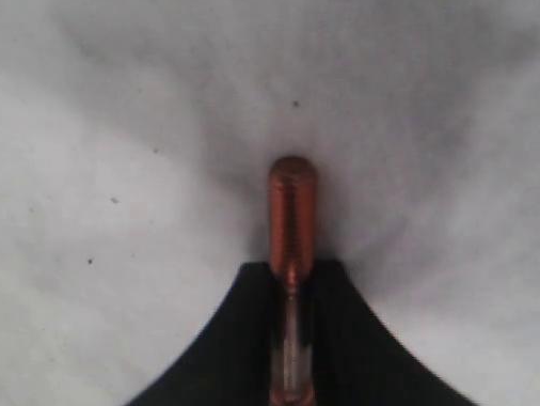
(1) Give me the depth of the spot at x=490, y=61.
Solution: The range from the camera to the spot at x=490, y=61 is 7.9 cm.
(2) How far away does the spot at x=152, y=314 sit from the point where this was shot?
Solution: The depth of the spot at x=152, y=314 is 15.0 cm.
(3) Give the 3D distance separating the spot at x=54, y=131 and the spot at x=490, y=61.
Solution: The Euclidean distance from the spot at x=54, y=131 to the spot at x=490, y=61 measures 9.4 cm.
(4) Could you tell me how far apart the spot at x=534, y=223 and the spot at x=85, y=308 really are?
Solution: A string stretched from the spot at x=534, y=223 to the spot at x=85, y=308 would measure 12.4 cm.
